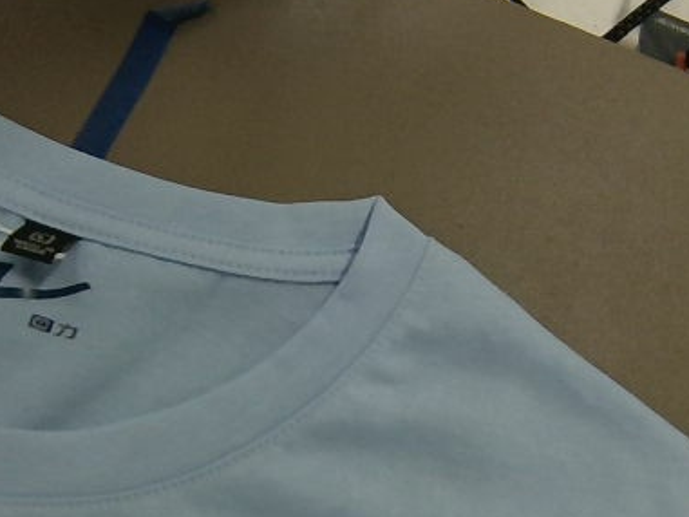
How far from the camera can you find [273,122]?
0.824 ft

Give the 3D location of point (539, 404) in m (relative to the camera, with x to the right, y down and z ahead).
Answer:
(0.054, 0.040, 0.231)

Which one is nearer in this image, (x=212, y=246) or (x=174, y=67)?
(x=212, y=246)

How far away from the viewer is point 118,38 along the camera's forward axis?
9.96 inches

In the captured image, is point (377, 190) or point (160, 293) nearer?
point (160, 293)

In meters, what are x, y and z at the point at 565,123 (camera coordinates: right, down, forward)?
(0.069, -0.042, 0.270)

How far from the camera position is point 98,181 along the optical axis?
23.4 cm

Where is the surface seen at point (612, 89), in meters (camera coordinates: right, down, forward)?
(0.086, -0.054, 0.278)

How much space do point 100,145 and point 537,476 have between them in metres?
0.152

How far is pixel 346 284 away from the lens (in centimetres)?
23.4

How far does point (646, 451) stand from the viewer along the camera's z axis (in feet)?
0.757

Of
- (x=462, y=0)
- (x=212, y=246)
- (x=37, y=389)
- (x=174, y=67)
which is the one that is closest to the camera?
(x=37, y=389)

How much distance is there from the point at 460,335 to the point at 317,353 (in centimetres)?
4.1

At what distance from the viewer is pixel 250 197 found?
9.46 inches

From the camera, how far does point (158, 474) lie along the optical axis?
0.673ft

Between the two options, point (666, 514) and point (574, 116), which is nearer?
point (666, 514)

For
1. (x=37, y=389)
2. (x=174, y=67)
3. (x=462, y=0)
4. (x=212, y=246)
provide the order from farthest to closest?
(x=462, y=0)
(x=174, y=67)
(x=212, y=246)
(x=37, y=389)

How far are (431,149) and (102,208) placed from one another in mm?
99

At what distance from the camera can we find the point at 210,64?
0.255 meters

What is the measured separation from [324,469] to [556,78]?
0.484 ft

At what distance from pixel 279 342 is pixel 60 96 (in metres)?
0.096

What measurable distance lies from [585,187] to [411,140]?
5.5 centimetres

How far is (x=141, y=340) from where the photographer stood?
0.218 meters
